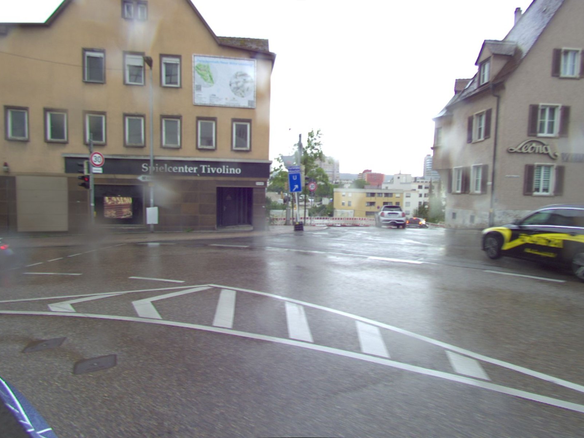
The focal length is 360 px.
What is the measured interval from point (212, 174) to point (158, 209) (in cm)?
323

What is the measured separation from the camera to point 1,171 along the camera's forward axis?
17808 mm

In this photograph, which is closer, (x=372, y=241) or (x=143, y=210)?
(x=372, y=241)

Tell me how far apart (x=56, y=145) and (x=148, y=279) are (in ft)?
25.4

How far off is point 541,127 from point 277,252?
58.9 ft

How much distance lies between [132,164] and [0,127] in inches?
242

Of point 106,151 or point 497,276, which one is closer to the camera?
point 497,276

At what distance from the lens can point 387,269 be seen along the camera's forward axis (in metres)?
8.30

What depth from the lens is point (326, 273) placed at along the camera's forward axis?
319 inches

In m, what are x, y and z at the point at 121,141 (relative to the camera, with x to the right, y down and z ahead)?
(-8.43, -3.73, 18.34)

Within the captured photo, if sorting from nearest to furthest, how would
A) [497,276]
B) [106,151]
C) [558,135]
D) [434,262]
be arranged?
[497,276], [434,262], [106,151], [558,135]

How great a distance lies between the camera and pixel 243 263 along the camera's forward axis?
9.42 meters

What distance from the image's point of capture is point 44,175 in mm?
18078

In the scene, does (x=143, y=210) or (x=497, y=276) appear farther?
(x=143, y=210)

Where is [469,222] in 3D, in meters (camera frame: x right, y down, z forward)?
(11.44, 0.19, 23.08)

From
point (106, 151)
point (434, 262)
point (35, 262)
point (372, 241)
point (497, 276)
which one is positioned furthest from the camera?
point (106, 151)

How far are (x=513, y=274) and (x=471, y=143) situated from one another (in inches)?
704

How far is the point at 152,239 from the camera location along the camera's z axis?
16.0 meters

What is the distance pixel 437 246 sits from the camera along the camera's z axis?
12.1 metres

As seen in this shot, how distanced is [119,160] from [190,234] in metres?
5.04

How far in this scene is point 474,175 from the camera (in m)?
23.0

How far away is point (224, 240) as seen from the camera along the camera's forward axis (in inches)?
570

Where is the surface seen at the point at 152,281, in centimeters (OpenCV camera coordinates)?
(-697, 306, 1854)
